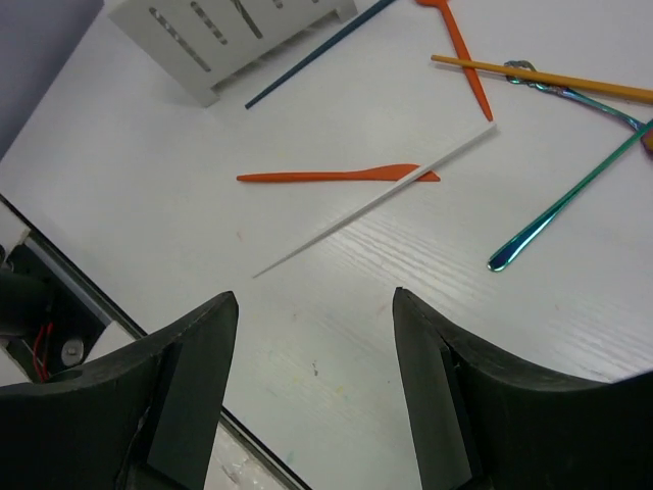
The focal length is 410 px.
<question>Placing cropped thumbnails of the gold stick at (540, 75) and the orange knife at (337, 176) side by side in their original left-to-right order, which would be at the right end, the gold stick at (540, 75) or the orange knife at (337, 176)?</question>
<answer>the gold stick</answer>
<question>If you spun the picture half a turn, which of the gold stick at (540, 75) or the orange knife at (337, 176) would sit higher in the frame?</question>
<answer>the orange knife</answer>
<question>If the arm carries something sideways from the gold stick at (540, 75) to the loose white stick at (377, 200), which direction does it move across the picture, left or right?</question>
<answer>left</answer>
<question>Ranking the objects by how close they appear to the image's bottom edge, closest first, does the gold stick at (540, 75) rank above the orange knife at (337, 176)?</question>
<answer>no</answer>
